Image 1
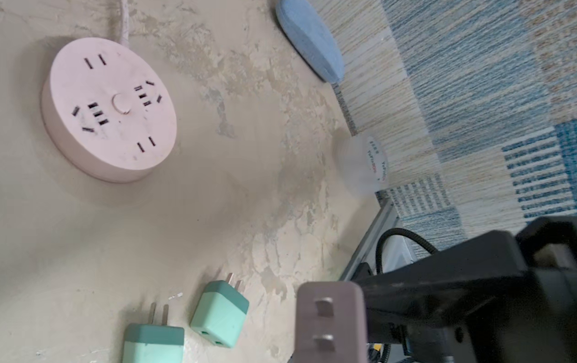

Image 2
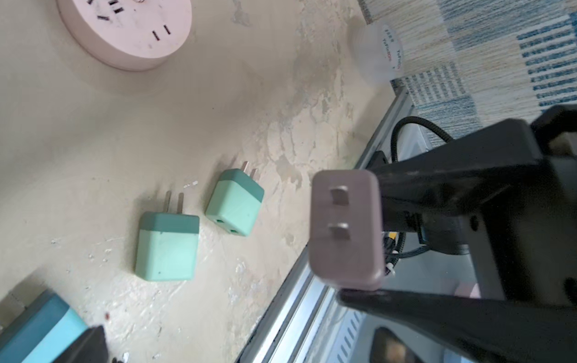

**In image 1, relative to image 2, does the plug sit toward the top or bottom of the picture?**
Bottom

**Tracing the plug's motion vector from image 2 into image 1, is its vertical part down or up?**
Down

